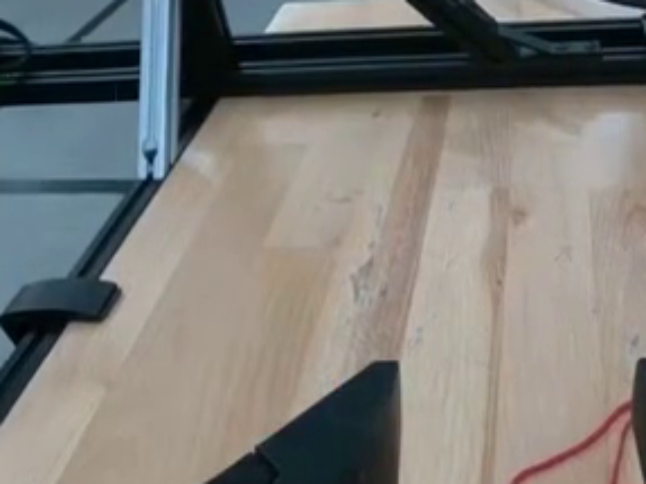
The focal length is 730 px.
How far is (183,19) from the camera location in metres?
0.55

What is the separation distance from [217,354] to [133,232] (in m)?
0.13

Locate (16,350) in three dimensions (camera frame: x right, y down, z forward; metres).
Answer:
(-0.156, 0.057, 0.408)

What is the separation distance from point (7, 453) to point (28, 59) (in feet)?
1.35

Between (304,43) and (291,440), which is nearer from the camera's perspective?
(291,440)

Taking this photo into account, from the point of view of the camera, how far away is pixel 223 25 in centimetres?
56.5

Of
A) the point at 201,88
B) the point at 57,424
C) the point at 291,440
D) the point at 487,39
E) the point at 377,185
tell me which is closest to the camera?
the point at 291,440

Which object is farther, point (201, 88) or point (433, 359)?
point (201, 88)

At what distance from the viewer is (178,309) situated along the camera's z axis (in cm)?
40.6

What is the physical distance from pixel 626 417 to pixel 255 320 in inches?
7.53

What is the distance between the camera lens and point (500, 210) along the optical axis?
1.372 ft

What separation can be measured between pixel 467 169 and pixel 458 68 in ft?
0.36

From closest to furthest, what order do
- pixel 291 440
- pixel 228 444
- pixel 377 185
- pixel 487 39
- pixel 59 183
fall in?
pixel 291 440 < pixel 228 444 < pixel 377 185 < pixel 487 39 < pixel 59 183

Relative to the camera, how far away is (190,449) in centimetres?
33.1

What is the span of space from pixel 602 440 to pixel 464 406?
6.1 centimetres

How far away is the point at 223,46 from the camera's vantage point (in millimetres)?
570

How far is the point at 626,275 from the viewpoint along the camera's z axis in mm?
356

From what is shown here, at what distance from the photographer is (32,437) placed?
0.36 meters

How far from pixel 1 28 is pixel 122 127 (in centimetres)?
181.0

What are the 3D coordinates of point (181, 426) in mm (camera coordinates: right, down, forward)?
(-62, 84, 343)

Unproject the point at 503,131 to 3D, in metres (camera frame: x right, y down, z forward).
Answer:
(0.123, -0.075, 0.483)

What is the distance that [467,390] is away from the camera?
12.70 inches

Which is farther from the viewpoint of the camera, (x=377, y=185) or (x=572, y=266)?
(x=377, y=185)
